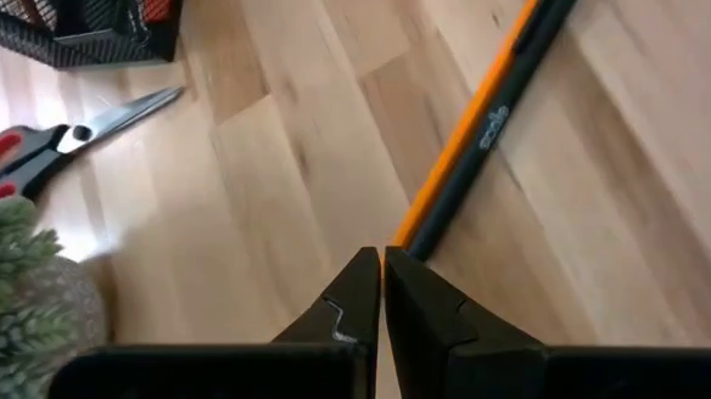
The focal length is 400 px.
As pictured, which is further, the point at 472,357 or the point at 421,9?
the point at 421,9

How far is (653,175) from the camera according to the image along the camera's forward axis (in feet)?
0.466

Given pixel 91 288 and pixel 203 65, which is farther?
pixel 203 65

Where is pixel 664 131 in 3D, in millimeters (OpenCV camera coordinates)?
(112, -25, 143)

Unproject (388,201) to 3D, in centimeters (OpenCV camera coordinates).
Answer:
(1.5, 0.1, 17.7)

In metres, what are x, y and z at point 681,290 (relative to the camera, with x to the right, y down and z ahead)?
(0.112, 0.031, 0.135)

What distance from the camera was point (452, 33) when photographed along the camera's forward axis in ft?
0.579

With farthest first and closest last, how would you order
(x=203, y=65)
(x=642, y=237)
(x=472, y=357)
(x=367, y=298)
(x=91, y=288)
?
1. (x=203, y=65)
2. (x=91, y=288)
3. (x=642, y=237)
4. (x=367, y=298)
5. (x=472, y=357)

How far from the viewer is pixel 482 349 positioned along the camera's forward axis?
2.19 inches

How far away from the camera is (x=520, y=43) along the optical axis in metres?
0.157

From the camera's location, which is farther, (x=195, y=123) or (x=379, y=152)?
(x=195, y=123)

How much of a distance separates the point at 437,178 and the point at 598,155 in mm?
60

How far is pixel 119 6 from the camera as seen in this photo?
0.224m

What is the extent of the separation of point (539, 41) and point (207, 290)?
7.65 inches

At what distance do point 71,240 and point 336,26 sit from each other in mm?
215

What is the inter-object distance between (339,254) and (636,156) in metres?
0.125

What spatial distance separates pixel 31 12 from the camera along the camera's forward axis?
23.0 cm

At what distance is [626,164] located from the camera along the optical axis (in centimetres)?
14.6

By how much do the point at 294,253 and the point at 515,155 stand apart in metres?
0.109

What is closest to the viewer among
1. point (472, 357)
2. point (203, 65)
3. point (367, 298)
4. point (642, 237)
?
point (472, 357)

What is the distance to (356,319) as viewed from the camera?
0.066 m

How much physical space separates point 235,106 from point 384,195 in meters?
0.100

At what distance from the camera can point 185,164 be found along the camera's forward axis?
22.4cm
